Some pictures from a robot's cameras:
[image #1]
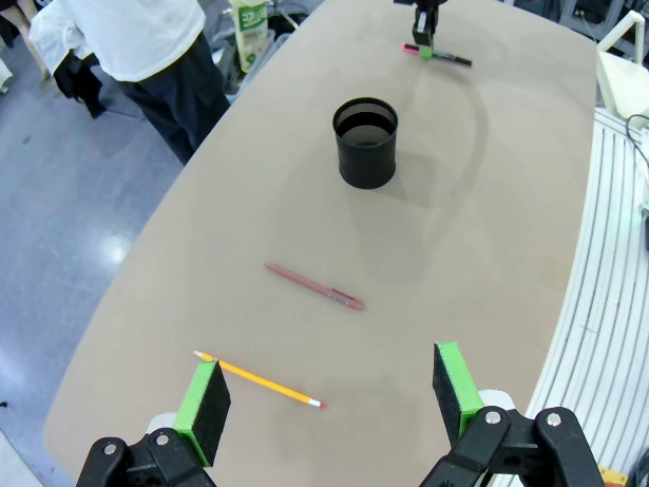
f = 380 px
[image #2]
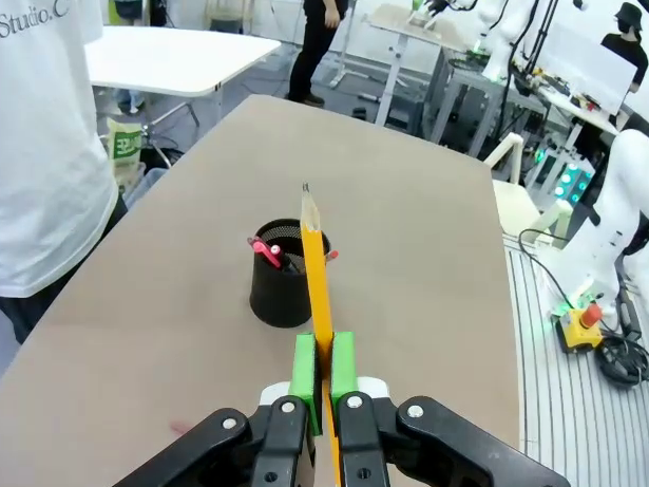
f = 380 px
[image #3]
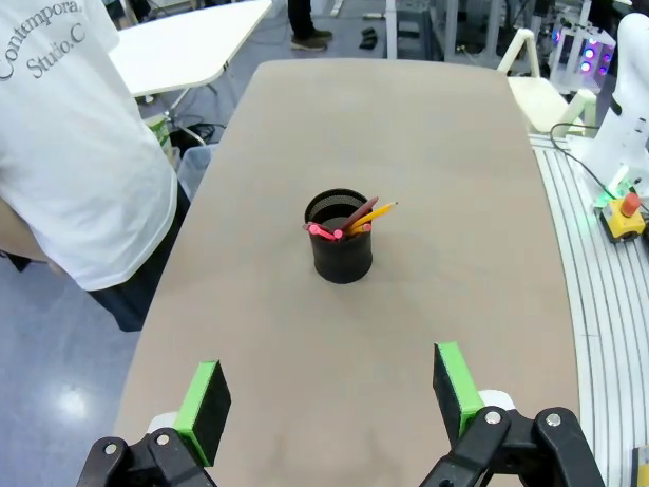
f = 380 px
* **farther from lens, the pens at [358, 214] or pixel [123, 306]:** Pixel [123, 306]
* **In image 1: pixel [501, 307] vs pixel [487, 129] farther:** Pixel [487, 129]
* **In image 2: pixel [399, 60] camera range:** 226cm
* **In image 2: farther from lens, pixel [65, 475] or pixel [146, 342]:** Pixel [146, 342]
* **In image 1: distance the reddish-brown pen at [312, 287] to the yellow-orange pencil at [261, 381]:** 14cm
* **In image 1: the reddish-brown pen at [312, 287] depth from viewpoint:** 49cm
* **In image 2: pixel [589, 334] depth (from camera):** 63cm
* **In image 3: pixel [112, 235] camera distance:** 62cm
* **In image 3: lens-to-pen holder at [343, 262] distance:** 48cm
